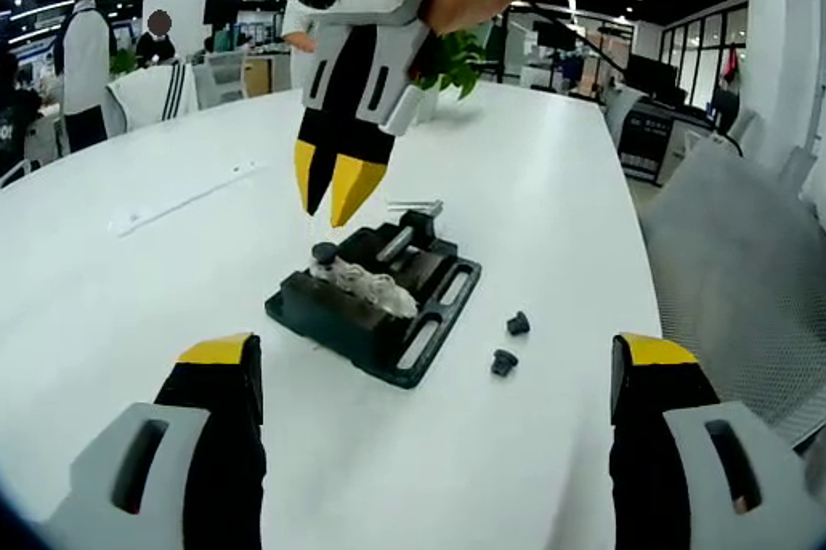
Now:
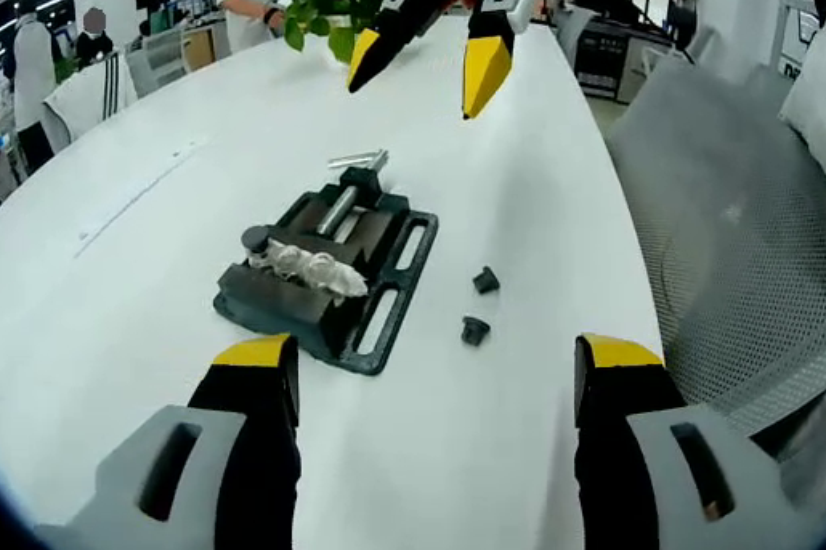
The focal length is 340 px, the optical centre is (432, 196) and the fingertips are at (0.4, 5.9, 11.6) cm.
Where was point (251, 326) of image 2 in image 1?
[297, 329]
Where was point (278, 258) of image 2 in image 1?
[341, 273]
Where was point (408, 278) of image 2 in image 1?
[450, 312]
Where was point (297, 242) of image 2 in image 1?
[359, 263]
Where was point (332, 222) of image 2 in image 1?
[390, 253]
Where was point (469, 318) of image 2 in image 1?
[501, 351]
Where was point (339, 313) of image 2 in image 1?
[388, 329]
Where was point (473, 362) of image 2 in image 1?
[501, 390]
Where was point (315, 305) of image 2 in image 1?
[371, 316]
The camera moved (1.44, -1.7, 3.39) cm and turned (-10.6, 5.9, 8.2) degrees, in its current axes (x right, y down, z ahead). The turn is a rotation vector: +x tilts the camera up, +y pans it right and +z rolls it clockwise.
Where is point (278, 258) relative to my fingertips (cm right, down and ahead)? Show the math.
In image 1: (341, 273)
Lens distortion: too large to triangulate
Depth by eye ≈ 19.1 cm
Right of the camera ≈ -9.4 cm
Down from the camera ≈ 3.9 cm
From the fingertips = (right, down, depth) - fingertips = (-9.4, 3.9, 19.1) - (0.4, 5.9, 11.6) = (-9.8, -2.0, 7.5) cm
Would the fingertips close on that exact spot? no
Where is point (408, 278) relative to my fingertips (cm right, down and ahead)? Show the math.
In image 1: (450, 312)
Lens distortion: too large to triangulate
Depth by eye ≈ 23.9 cm
Right of the camera = (x - centre x) × depth / focal length = (408 - 432) × 23.9 / 340 = -1.7 cm
Down from the camera = (y - centre y) × depth / focal length = (278 - 196) × 23.9 / 340 = 5.8 cm
From the fingertips = (right, down, depth) - fingertips = (-1.7, 5.8, 23.9) - (0.4, 5.9, 11.6) = (-2.1, -0.1, 12.3) cm
Would the fingertips close on that exact spot? no
